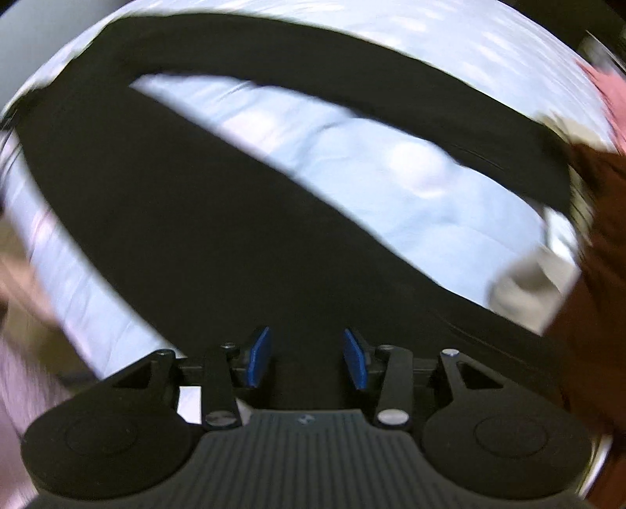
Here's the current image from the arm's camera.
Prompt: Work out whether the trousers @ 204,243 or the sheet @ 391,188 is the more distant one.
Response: The sheet is more distant.

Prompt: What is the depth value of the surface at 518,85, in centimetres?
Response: Around 38.2 centimetres.

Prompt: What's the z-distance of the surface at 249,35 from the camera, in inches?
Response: About 14.5 inches from the camera.

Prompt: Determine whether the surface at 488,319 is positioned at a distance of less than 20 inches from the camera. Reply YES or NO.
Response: YES

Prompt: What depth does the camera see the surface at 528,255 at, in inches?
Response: Somewhere near 8.0 inches.

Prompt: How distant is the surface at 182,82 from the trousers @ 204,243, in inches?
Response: Straight line: 11.3 inches.

